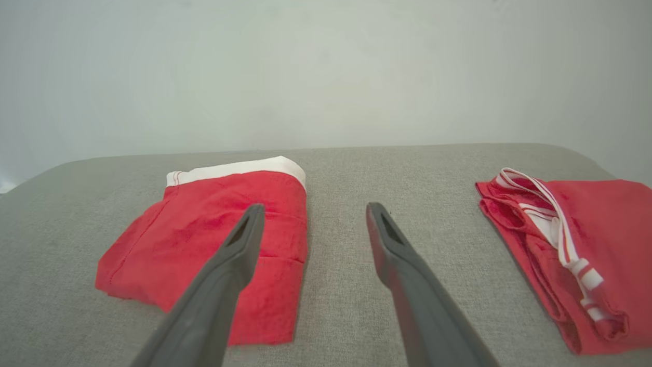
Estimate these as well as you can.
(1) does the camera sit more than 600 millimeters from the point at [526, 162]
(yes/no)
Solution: no
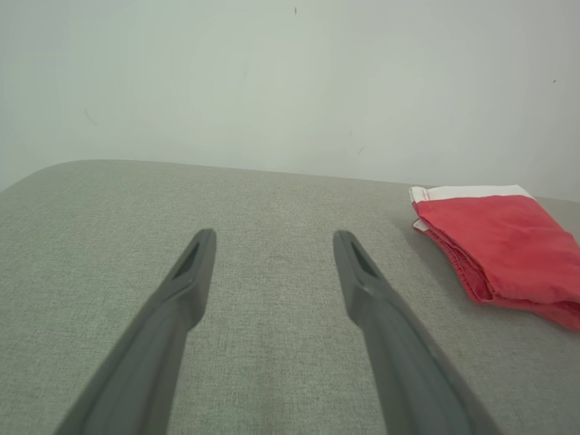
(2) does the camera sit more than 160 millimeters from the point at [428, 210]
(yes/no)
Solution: yes
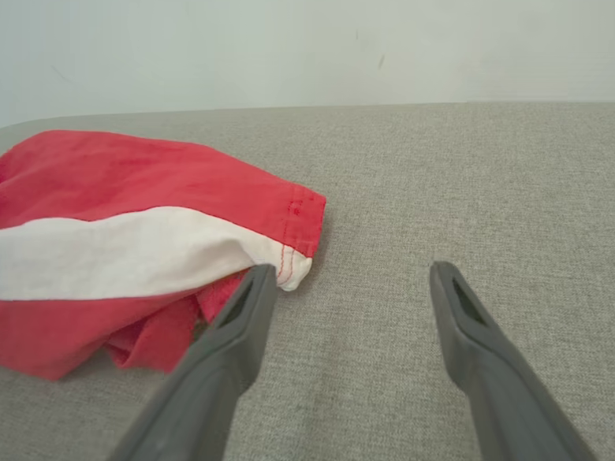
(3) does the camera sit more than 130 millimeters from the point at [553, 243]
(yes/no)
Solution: yes
